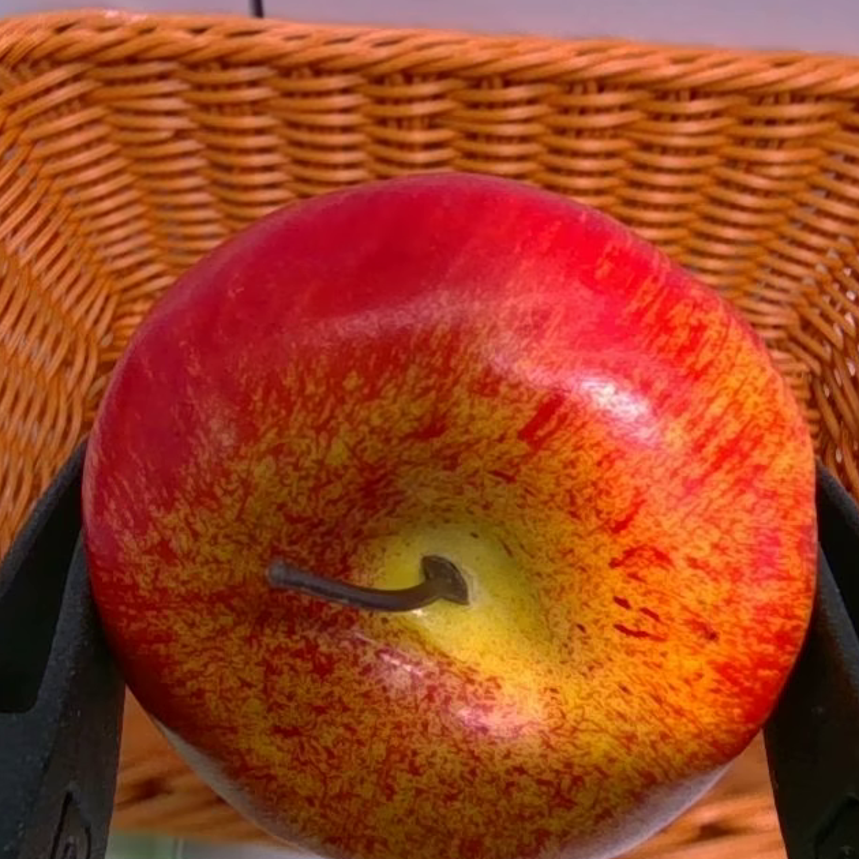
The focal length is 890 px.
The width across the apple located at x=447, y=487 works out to 6.7 cm.
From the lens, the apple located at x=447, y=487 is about 7.4 cm away.
